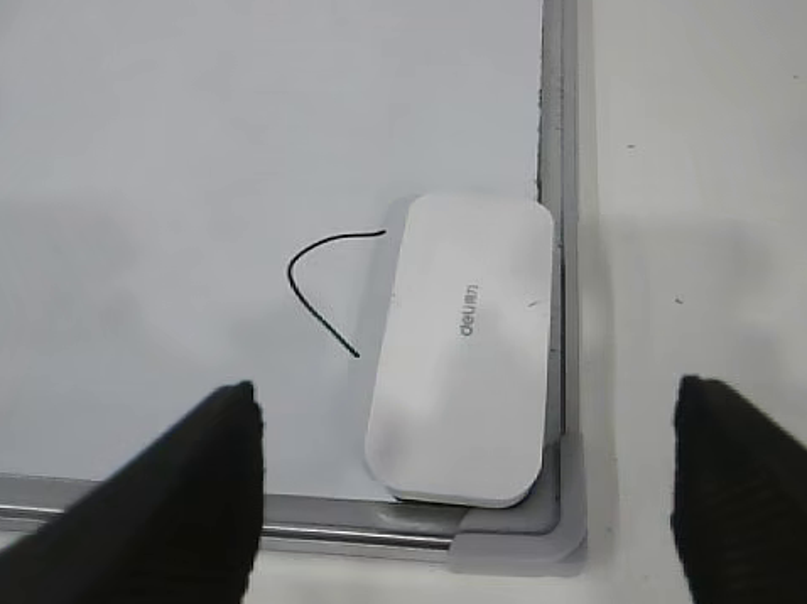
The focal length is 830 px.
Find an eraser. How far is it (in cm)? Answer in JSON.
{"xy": [461, 368], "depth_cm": 29.6}
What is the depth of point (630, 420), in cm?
32.8
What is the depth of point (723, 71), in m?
0.44
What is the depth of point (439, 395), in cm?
29.1
